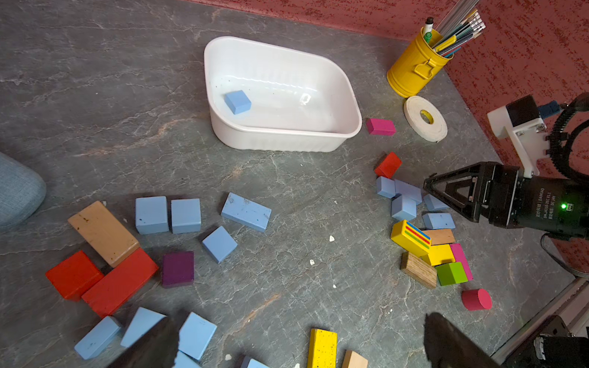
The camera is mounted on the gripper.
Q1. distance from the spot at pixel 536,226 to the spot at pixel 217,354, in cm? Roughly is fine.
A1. Straight-line distance, the spot at pixel 536,226 to the spot at pixel 217,354: 37 centimeters.

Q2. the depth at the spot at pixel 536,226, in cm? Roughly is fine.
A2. In camera coordinates, the spot at pixel 536,226 has a depth of 27 centimeters.

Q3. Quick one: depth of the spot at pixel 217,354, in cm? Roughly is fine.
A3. The estimated depth of the spot at pixel 217,354 from the camera is 27 centimeters.

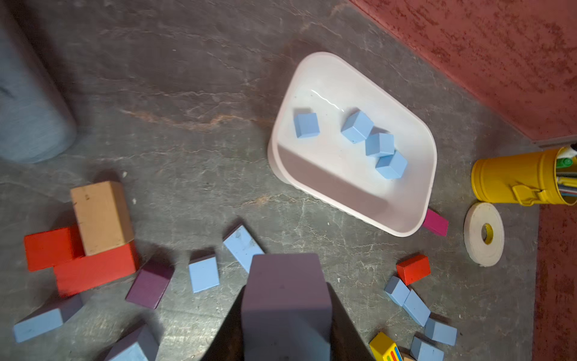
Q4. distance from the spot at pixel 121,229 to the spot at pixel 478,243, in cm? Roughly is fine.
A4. Straight-line distance, the spot at pixel 121,229 to the spot at pixel 478,243: 60 centimeters.

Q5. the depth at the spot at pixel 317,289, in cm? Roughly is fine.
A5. In camera coordinates, the spot at pixel 317,289 has a depth of 8 centimeters.

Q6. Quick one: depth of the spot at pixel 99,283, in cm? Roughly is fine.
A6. The estimated depth of the spot at pixel 99,283 from the camera is 19 centimeters.

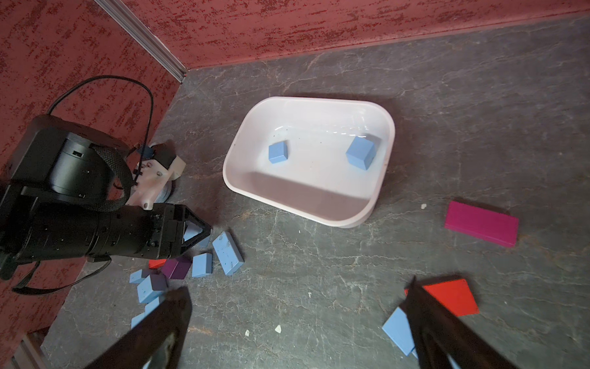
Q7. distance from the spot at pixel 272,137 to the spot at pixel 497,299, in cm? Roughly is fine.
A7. Straight-line distance, the spot at pixel 272,137 to the spot at pixel 497,299: 37 centimeters.

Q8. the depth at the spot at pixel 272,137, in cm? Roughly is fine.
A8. In camera coordinates, the spot at pixel 272,137 has a depth of 42 centimeters.

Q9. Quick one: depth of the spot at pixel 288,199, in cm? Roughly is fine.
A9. The estimated depth of the spot at pixel 288,199 from the camera is 36 centimeters.

